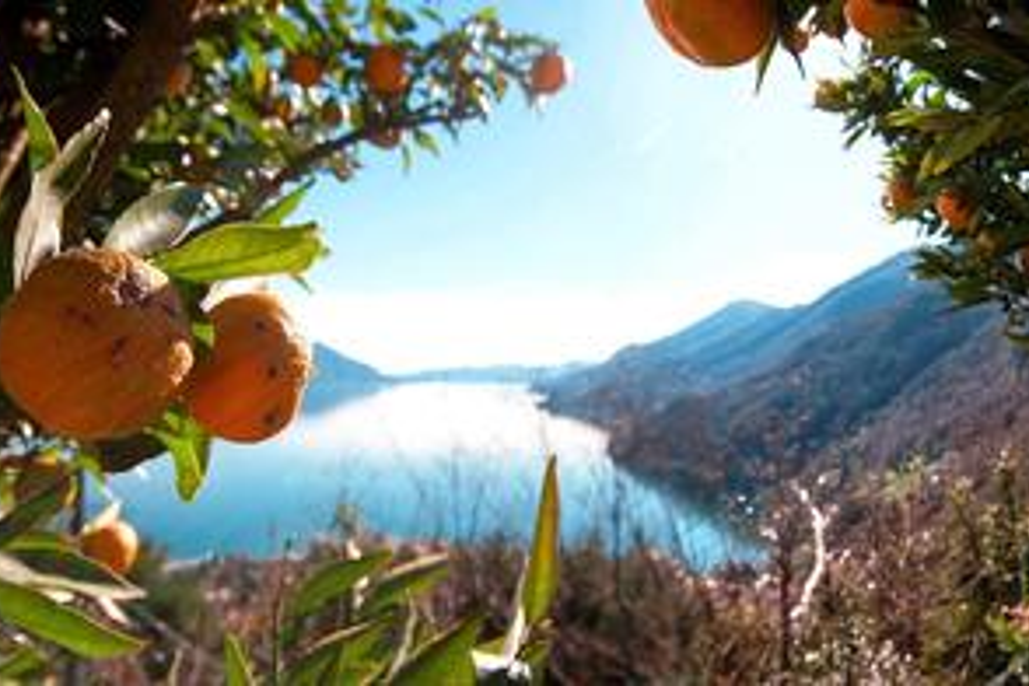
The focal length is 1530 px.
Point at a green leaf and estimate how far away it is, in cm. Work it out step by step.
Position in the image: (537, 565)
Endpoints: (512, 656), (554, 456)
Size in pixels = √((554 - 512)² + (656 - 456)²) = 204 px
Actual size ≈ 7.8 cm
Depth = focal length · actual size / size in pixels = 1530 · 7.8 / 204 = 58.5 cm
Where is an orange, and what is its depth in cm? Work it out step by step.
Position in the image: (92, 344)
Endpoints: (1, 383), (180, 306)
Size in pixels = √((180 - 1)² + (383 - 306)²) = 195 px
Actual size ≈ 7.3 cm
Depth = focal length · actual size / size in pixels = 1530 · 7.3 / 195 = 57.3 cm
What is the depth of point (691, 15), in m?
0.731
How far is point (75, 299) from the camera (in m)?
0.567
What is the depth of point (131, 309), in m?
0.573
